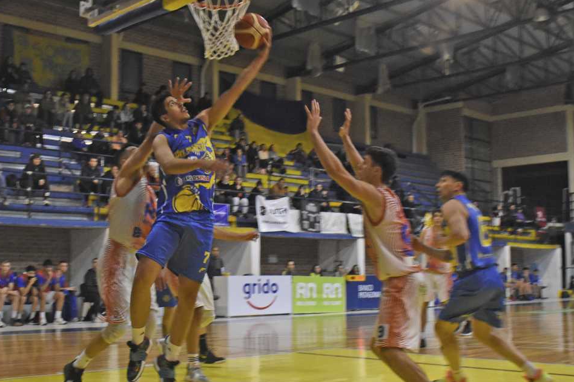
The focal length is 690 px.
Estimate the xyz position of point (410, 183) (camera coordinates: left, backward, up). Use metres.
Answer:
(-5.08, -28.61, 0.31)

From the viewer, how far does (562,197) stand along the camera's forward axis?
3214cm

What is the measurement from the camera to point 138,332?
459cm

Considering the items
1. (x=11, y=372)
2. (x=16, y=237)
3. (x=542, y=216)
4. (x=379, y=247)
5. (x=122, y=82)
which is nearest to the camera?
(x=379, y=247)

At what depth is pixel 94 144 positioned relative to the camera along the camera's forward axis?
17910 mm

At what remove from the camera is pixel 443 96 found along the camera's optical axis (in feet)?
110

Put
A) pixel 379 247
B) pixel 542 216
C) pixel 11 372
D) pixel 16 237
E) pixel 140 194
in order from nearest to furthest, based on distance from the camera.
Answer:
pixel 379 247 < pixel 140 194 < pixel 11 372 < pixel 16 237 < pixel 542 216

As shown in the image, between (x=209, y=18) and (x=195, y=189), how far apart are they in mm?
6790

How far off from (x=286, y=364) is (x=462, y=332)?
4656 millimetres

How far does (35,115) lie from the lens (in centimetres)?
1788

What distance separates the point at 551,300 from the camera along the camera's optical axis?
26.8 m

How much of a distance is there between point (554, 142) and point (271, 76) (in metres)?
14.4

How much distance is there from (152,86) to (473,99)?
15994 mm

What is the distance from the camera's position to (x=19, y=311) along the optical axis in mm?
14332

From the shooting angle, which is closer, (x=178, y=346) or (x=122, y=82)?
(x=178, y=346)

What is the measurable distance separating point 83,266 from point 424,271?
36.1 ft

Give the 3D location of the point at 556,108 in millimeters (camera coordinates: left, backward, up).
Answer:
(-12814, -33131, 3921)

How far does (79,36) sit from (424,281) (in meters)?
17.7

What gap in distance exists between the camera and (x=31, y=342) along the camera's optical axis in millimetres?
10122

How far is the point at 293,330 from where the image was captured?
482 inches

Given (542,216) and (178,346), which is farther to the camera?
(542,216)

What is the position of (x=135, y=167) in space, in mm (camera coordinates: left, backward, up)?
(1056, -4812, 162)
